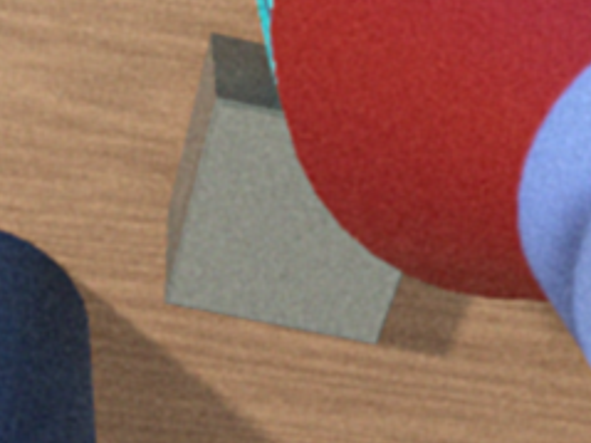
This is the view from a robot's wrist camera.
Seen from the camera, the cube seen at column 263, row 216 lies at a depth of 19.4 cm.
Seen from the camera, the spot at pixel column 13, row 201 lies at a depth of 23.5 cm.
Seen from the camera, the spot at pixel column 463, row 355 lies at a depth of 26.6 cm.
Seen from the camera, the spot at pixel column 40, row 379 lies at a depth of 19.0 cm.
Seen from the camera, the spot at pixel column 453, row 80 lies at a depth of 9.3 cm.
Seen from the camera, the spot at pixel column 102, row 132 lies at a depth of 23.0 cm.
